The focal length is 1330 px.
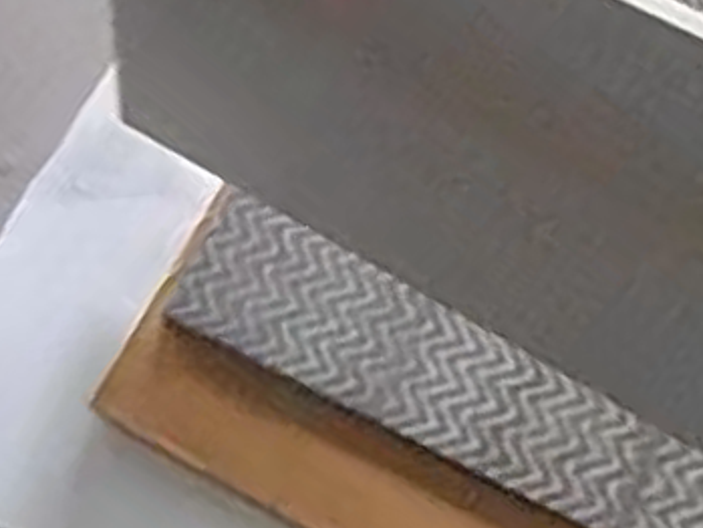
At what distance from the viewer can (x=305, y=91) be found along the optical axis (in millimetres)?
470

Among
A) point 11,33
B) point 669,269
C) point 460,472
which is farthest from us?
point 11,33

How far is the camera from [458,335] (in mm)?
571

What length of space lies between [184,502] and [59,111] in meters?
1.031

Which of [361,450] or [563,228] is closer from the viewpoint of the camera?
[563,228]

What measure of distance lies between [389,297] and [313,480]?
0.084 m

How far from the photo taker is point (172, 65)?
505mm

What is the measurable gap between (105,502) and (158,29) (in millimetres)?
196

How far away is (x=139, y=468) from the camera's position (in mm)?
552

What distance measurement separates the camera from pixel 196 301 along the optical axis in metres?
0.566

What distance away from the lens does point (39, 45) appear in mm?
1478

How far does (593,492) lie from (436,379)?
0.251ft

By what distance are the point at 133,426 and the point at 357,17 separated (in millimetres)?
221

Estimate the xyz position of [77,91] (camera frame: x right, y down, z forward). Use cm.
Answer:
(-31.2, -19.6, 149.1)

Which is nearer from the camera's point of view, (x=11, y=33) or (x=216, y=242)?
(x=216, y=242)

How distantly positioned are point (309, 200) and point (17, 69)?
104.5cm

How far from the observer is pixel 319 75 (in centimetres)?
45.8

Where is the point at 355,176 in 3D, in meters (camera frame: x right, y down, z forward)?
(0.001, -0.032, 0.491)

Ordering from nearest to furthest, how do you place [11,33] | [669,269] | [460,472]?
[669,269] < [460,472] < [11,33]

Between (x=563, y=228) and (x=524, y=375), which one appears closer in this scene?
(x=563, y=228)

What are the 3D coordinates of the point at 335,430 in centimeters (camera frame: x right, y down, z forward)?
(-0.7, 6.8, 55.6)

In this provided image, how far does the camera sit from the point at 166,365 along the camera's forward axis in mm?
564

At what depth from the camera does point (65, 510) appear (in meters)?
0.545
